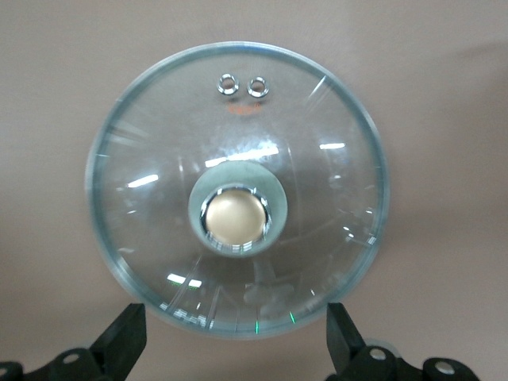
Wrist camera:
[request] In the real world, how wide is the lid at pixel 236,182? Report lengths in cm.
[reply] about 24.1 centimeters
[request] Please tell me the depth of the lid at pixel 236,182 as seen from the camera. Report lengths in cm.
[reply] about 19.9 centimeters
